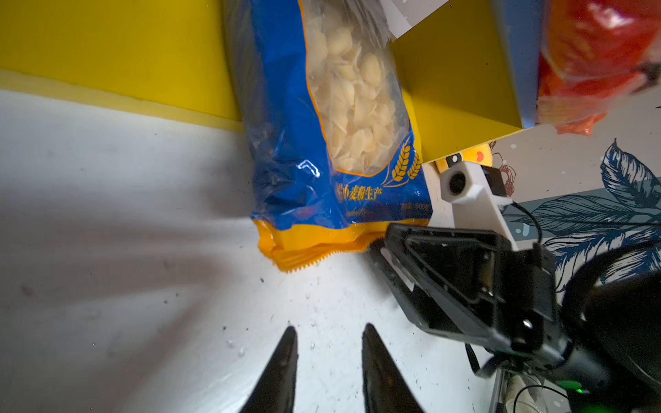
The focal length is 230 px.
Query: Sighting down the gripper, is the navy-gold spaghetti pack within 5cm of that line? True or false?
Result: false
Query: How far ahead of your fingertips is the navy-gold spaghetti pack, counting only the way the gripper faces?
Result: 9.7cm
